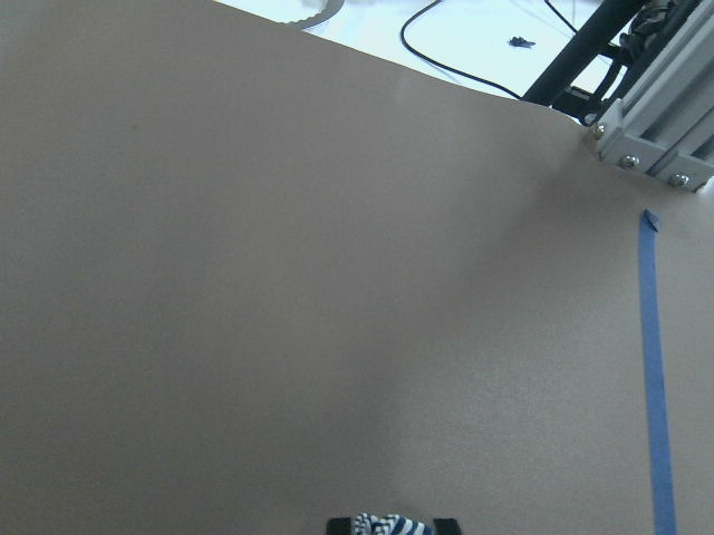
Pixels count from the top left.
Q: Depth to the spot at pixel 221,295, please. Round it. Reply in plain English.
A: The spot at pixel 221,295 lies at roughly 0.22 m from the camera.
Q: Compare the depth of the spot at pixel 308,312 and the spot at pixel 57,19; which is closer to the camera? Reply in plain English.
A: In the depth comparison of the spot at pixel 308,312 and the spot at pixel 57,19, the closer one is the spot at pixel 308,312.
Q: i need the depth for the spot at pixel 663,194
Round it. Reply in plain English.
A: From the lens, the spot at pixel 663,194 is about 0.31 m away.
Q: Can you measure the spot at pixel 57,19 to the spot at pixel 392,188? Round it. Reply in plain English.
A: The 3D distance between the spot at pixel 57,19 and the spot at pixel 392,188 comes to 0.21 m.
